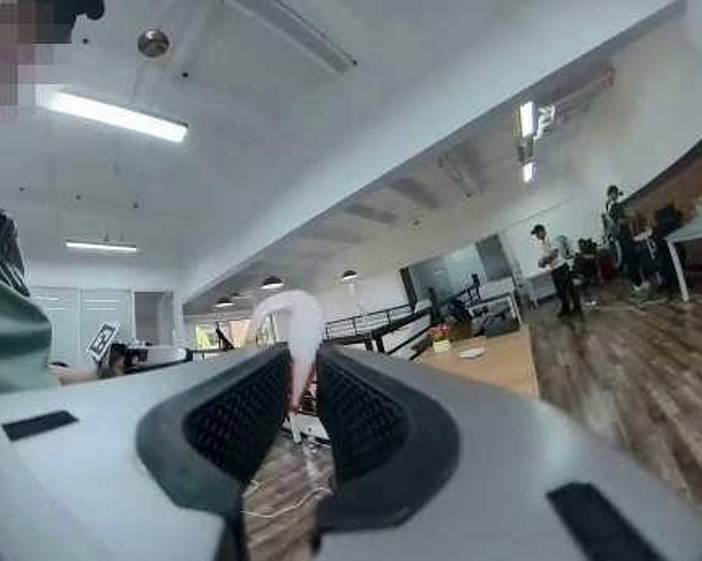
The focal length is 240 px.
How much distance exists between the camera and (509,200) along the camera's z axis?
20.125 feet

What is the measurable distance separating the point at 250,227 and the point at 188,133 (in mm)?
1520

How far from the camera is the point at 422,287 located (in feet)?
29.990

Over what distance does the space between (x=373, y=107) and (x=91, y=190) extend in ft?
14.884

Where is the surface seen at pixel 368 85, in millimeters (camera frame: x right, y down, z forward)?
(231, -1749, 1803)

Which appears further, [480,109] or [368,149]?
[368,149]

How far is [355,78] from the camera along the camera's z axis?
1.866 metres

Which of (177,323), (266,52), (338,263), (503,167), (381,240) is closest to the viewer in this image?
(266,52)

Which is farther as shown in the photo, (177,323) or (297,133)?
(177,323)

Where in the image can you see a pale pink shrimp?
(294, 325)

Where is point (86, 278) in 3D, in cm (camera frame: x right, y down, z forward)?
(-507.9, 24.6, 317.7)

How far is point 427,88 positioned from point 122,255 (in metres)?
5.954

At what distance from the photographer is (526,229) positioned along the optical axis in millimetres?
6012

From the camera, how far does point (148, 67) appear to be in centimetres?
124.7

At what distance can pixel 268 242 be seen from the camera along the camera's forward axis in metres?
2.748

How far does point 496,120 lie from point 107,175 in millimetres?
4860

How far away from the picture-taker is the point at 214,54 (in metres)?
1.428

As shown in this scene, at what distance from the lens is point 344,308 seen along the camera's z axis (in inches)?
378.17
